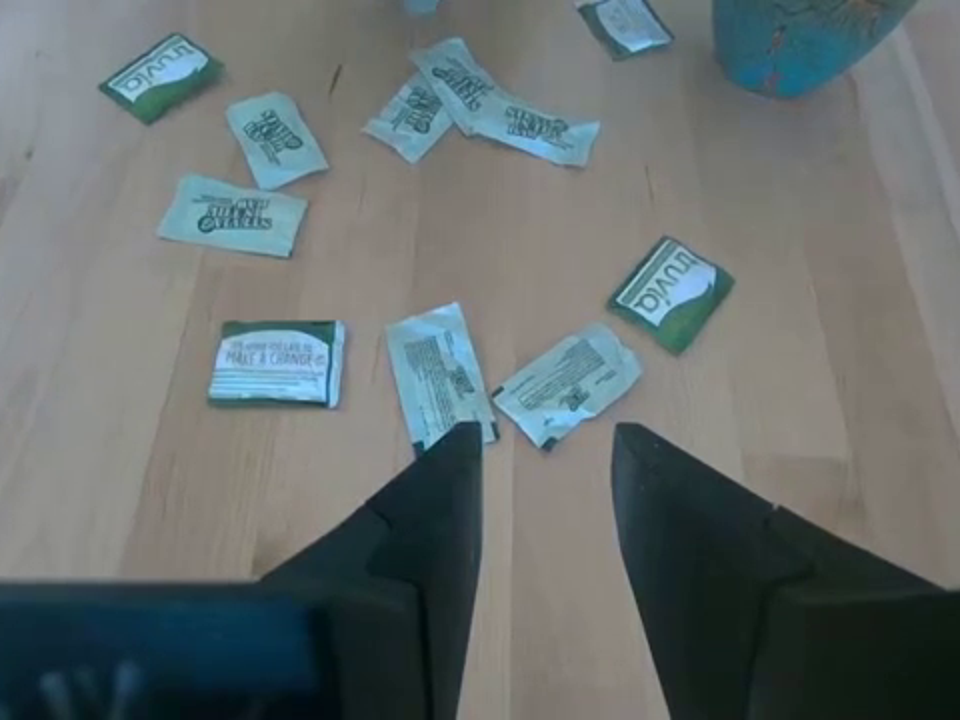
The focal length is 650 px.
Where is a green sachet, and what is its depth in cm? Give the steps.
Position in the image: (175, 71)
Endpoints: (124, 105), (203, 50)
Size in the image = sqrt((203 - 124)^2 + (105 - 50)^2) = 96 px
True size ≈ 5.1 cm
Depth = focal length * true size / size in the image = 650 * 5.1 / 96 = 34.5 cm
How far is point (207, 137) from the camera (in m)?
0.323
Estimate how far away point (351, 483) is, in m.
0.250
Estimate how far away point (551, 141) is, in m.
0.333
